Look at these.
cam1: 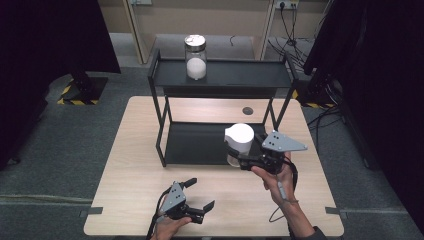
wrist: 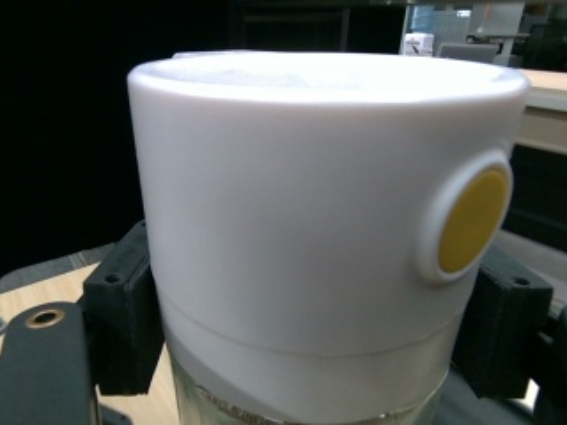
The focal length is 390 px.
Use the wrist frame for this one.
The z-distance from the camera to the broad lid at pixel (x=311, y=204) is 5.2 cm.
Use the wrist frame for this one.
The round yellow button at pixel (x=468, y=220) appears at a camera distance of 5.9 cm.
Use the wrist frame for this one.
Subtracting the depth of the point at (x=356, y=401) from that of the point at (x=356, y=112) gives -2.0 cm.
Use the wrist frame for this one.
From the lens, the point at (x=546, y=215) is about 128.6 cm away.
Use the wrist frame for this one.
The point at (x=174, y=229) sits 6.1 cm from the camera.
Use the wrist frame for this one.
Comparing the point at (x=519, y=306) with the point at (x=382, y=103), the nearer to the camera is the point at (x=382, y=103).
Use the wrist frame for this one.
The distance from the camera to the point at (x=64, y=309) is 7.2 cm.
